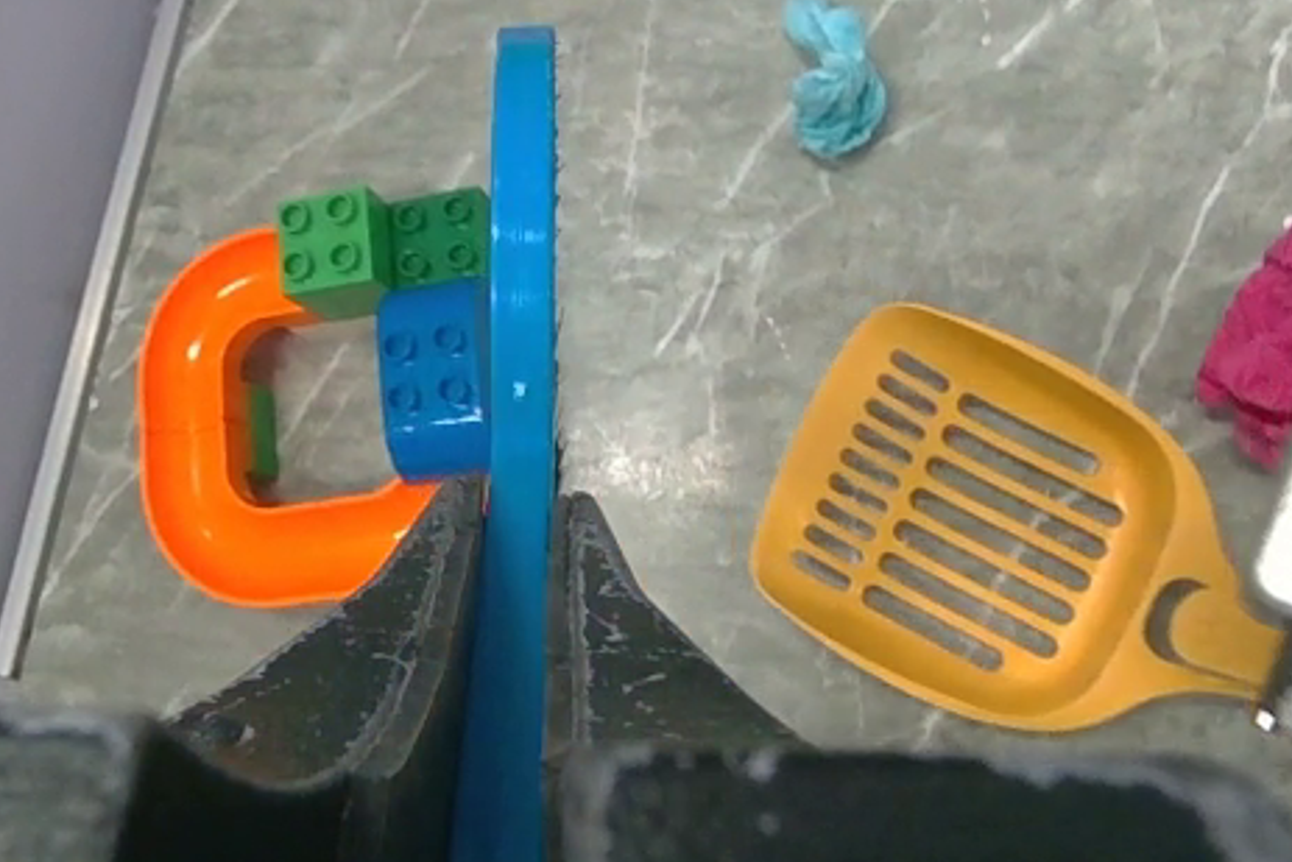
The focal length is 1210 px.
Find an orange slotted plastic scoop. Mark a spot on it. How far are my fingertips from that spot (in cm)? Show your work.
Where the fingertips would meet: at (527, 512), depth ≈ 14.9 cm
Orange slotted plastic scoop: at (986, 542), depth ≈ 35.7 cm
Ahead = object depth − fingertip depth = 35.7 − 14.9 = 20.8 cm
Right of the fingertips ≈ 12.8 cm
Down from the fingertips ≈ 3.4 cm
Distance = √(ahead² + right² + down²) = √(20.8² + 12.8² + 3.4²) = 24.7 cm
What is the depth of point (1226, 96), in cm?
38.5
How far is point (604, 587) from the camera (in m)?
0.11
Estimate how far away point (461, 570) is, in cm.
11.1
